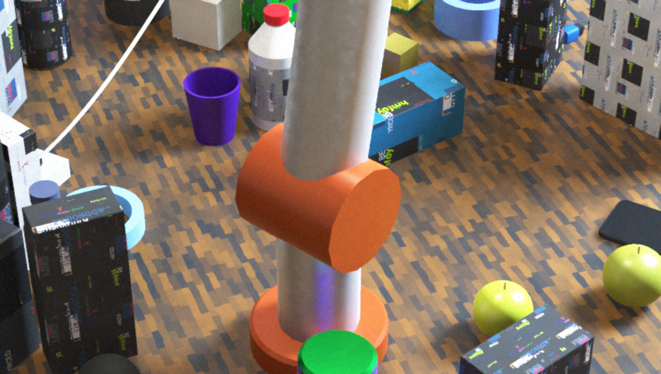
would the cup be more than 12 cm across no
When you look at this photo, can you tell me which of the two, the box at (81, 278) or the bottle at (270, 67), is positioned farther away from the camera that took it? bottle
What's the real length of the cup, longest dimension in cm? Digits only. 10
